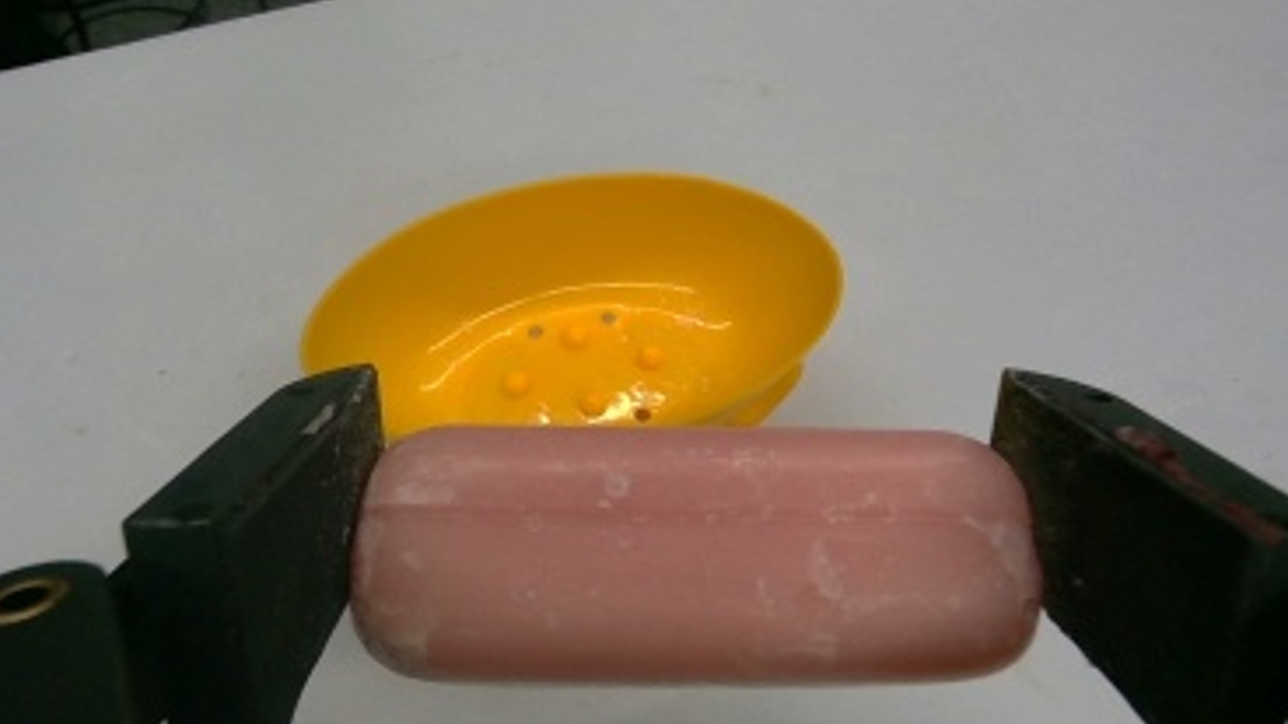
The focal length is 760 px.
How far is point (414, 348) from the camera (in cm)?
19.7
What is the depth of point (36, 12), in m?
1.366
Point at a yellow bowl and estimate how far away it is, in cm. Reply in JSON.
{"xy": [600, 299], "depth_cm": 21.3}
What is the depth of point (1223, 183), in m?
0.280
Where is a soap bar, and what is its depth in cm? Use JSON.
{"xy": [586, 554], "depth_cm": 7.7}
